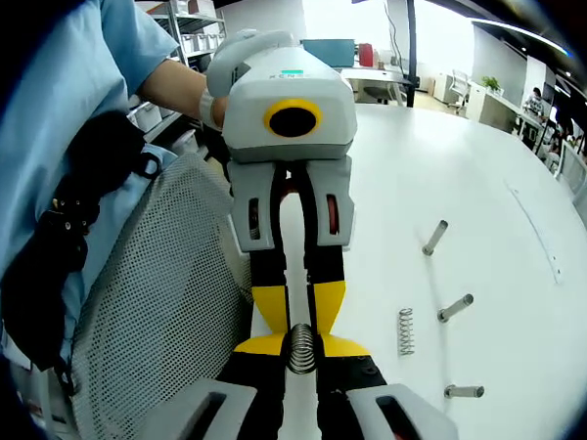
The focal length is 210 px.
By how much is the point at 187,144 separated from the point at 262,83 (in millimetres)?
2012

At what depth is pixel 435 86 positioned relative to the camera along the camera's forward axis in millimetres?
2795

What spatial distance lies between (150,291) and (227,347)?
0.383ft

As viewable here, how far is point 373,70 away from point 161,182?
3.884ft

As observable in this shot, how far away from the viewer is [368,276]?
23.1cm

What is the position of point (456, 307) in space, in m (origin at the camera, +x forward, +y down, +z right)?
(0.151, 0.087, 0.169)

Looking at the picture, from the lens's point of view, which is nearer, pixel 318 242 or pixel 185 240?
pixel 318 242

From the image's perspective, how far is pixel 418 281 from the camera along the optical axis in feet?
0.702

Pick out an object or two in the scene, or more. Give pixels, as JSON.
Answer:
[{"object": "grey mesh chair", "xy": [161, 310]}]

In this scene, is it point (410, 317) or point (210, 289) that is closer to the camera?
point (410, 317)

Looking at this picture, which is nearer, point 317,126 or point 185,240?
point 317,126

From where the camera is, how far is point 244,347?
0.078 meters

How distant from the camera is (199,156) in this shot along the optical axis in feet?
0.797

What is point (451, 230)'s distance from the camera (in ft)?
0.829

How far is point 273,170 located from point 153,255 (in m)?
0.160

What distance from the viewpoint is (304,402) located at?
0.146 metres

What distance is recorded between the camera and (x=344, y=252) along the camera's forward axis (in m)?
0.257

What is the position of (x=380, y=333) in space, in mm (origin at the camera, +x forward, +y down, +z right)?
(183, 120, 93)
